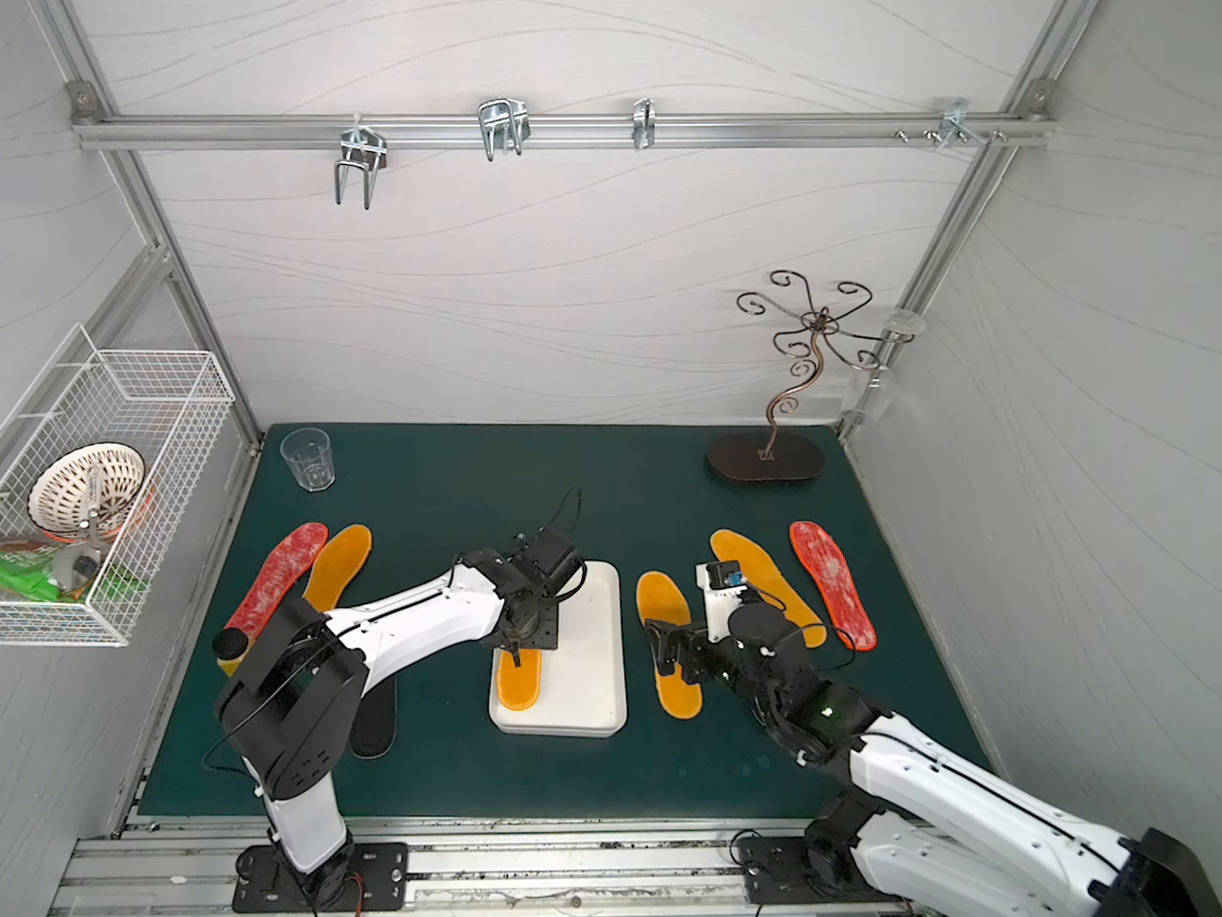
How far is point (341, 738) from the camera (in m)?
0.481
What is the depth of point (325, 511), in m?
1.139
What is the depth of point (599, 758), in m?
0.852
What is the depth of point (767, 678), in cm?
63.3
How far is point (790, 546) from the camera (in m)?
1.069
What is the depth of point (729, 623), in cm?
65.1
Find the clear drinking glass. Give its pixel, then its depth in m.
(307, 449), 1.159 m
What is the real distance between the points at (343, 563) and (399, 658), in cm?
55.4
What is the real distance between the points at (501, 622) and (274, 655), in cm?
22.6
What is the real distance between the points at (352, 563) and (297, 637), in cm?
56.8
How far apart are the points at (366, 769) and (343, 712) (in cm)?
44.2
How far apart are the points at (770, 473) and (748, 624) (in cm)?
59.5
